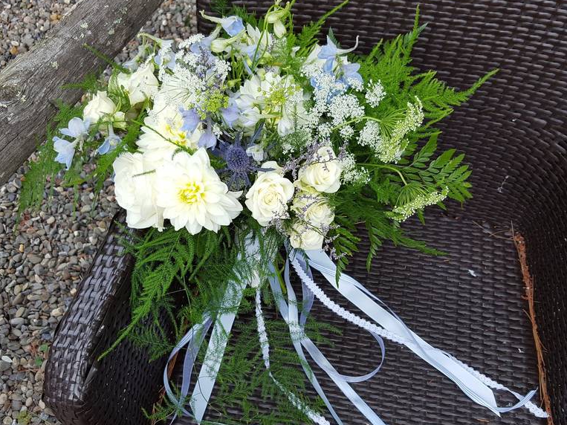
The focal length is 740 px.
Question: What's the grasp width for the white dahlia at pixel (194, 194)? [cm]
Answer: approximately 9.0 cm

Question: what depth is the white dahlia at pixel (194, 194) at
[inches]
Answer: approximately 29.5 in

